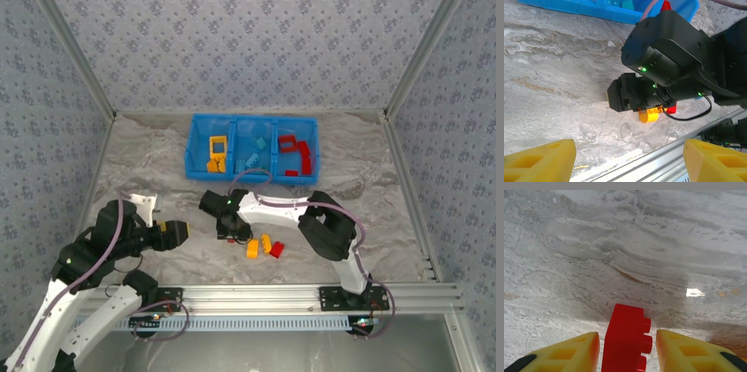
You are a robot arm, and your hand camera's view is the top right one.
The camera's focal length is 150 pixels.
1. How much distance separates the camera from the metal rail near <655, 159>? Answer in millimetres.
371mm
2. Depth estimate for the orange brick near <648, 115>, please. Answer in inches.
13.6in
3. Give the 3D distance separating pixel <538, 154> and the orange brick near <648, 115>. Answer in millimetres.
291mm
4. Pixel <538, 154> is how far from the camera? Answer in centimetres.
7.0cm
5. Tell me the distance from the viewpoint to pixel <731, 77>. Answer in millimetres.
144mm
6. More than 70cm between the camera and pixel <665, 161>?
no
